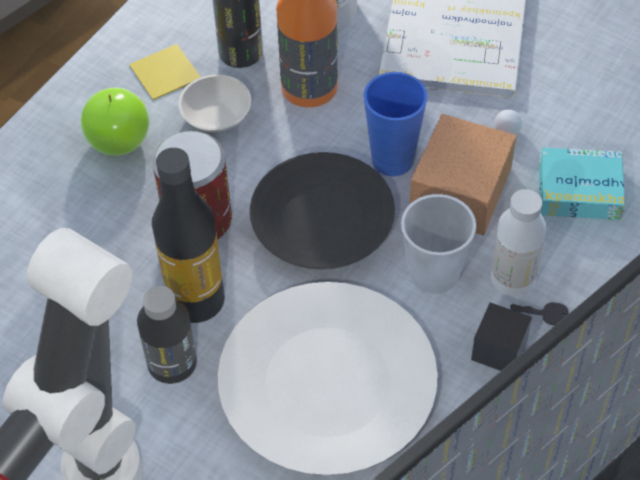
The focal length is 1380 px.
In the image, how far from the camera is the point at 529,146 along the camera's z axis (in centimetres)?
154.4

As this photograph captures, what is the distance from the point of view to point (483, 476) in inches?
37.14

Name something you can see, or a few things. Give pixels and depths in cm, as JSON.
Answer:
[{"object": "tile", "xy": [164, 71], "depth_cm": 161.5}, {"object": "cup", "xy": [437, 233], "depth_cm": 143.7}]

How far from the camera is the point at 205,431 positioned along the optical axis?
1.35m

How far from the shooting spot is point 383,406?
1.35 m

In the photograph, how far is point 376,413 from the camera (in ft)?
4.43

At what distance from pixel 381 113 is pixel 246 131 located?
0.531ft

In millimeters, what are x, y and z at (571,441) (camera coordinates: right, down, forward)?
(192, 154, 1055)

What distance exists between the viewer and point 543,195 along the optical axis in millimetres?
1470

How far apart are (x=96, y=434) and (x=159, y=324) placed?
136 mm

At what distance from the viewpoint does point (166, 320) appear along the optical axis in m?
1.30

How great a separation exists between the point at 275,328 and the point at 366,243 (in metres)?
0.14

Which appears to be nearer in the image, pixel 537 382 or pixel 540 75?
pixel 537 382

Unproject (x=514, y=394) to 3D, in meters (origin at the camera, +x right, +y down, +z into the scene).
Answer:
(0.123, 0.097, 0.872)

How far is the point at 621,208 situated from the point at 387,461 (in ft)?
1.25

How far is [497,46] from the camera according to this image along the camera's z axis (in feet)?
5.29

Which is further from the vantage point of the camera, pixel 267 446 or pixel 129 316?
pixel 129 316
